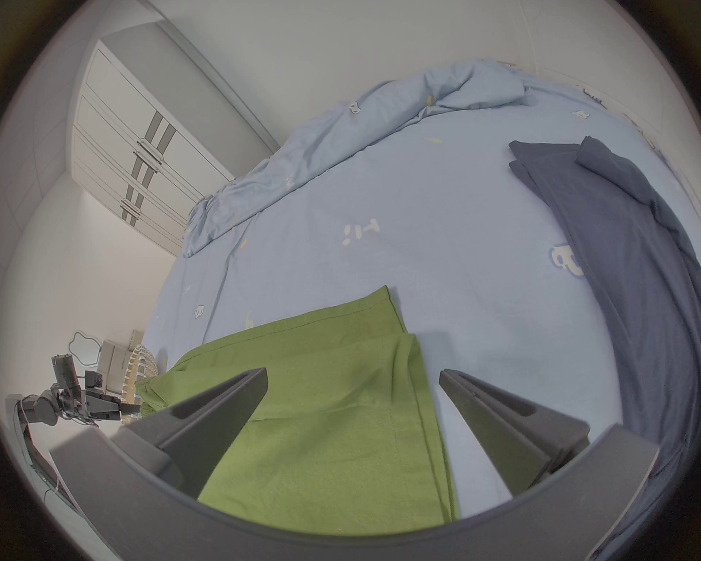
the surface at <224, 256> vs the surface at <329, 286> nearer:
The surface at <329, 286>.
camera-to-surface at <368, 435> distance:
4.6in.
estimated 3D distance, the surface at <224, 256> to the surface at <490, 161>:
22.5in.
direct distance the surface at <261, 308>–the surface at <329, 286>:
4.5in.
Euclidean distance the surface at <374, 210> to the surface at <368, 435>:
9.5in.
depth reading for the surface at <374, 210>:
9.4in.
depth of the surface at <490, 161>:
7.4in.
